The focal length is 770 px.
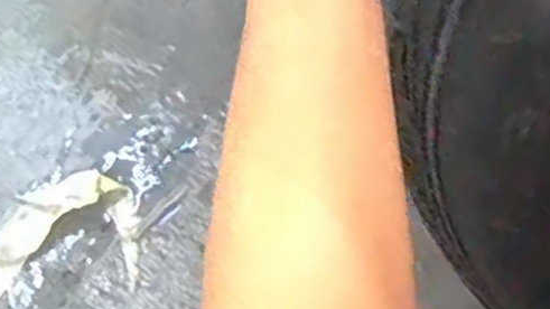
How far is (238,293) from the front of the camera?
0.264 m

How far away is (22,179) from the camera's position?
2.432 feet

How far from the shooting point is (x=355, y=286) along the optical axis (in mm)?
263

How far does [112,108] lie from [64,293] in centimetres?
20.4

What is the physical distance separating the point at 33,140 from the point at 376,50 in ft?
1.809

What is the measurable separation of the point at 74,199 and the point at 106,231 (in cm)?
4.3

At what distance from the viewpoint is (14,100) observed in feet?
2.562

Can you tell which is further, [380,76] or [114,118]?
[114,118]

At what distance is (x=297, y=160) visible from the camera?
0.869ft

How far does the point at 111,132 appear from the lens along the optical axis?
0.774 meters

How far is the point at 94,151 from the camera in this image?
0.763 m

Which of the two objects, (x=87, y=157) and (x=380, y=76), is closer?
(x=380, y=76)

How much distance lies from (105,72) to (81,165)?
11.5 centimetres

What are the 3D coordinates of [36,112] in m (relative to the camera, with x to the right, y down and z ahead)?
(-0.246, -0.043, 0.776)

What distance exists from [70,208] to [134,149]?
0.313 ft

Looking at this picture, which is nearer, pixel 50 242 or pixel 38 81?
pixel 50 242

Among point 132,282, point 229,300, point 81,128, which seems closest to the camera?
point 229,300

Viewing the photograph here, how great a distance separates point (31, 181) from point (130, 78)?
154mm

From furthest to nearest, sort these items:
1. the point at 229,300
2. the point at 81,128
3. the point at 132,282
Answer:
the point at 81,128 > the point at 132,282 > the point at 229,300

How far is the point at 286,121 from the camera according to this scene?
266 mm

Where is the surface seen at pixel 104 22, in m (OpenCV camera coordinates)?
(-0.189, -0.146, 0.842)

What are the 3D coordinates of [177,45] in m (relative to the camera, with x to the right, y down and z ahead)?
(-0.107, -0.120, 0.839)

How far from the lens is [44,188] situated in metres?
0.736
